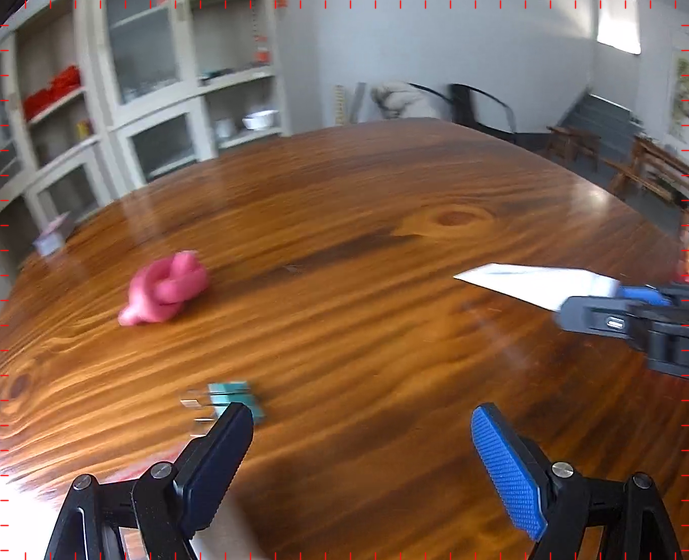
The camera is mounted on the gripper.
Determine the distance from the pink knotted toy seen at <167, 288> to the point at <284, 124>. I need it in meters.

1.400 m.

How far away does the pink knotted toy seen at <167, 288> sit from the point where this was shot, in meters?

0.178 m.

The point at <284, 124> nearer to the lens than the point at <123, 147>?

No.

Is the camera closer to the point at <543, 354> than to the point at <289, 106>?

Yes.

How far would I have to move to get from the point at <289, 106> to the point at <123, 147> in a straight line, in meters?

0.889 m.

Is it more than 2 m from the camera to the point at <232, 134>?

No.

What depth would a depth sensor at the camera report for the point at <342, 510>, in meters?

0.096 m.

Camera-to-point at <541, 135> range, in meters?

2.622 m.

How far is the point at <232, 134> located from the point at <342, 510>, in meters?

1.605 m.

